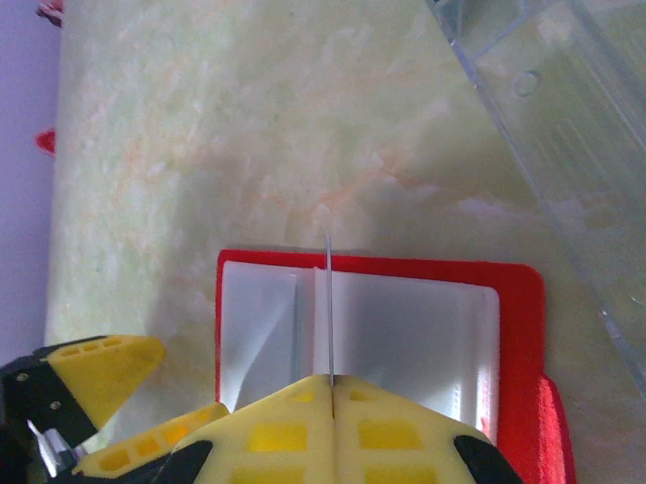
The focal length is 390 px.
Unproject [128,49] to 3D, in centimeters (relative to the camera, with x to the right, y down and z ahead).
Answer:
(-16.3, -15.9, 32.1)

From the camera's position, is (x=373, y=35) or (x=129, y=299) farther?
(x=129, y=299)

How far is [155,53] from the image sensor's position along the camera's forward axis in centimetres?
28.4

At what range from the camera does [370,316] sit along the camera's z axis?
0.459 feet

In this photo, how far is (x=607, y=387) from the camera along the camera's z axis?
0.318 feet

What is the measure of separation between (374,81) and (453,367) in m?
0.106

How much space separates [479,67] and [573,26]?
25mm

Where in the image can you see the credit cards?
(329, 303)

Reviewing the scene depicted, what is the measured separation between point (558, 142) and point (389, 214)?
2.26 inches

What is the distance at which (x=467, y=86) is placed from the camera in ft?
0.406

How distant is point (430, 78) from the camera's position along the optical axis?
5.22 inches

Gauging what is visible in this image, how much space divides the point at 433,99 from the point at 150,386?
0.866ft

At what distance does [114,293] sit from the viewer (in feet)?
1.080

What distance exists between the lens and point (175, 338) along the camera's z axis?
0.253m

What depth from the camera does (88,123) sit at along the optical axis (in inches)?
15.42

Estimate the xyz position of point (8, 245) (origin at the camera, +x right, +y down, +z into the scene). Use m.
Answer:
(-0.430, 0.004, 0.527)

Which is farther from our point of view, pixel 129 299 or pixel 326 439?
pixel 129 299

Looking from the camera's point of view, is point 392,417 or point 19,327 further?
point 19,327
